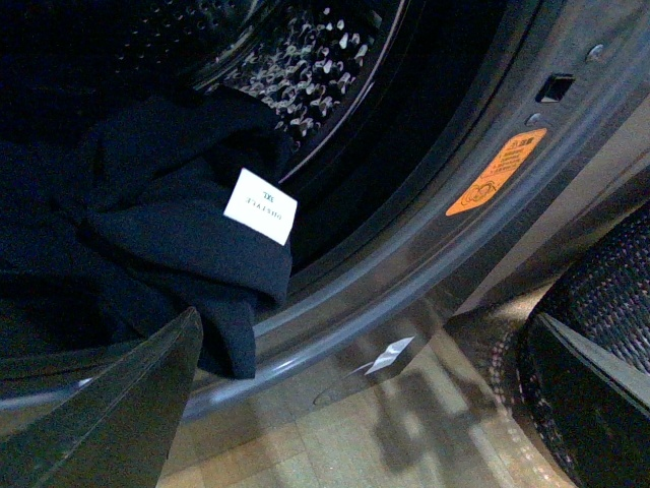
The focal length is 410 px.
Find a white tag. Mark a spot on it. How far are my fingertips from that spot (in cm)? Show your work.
Where the fingertips would meet: pixel (365, 323), depth ≈ 10.2 cm
White tag: pixel (258, 205), depth ≈ 21.2 cm
Ahead = object depth - fingertip depth = 21.2 - 10.2 = 11.0 cm
Right of the fingertips ≈ -4.5 cm
Down from the fingertips ≈ -4.1 cm
Distance = √(ahead² + right² + down²) = √(11.0² + (-4.5)² + (-4.1)²) = 12.6 cm
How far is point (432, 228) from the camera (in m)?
0.272
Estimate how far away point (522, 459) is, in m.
0.585
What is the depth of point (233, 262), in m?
0.201
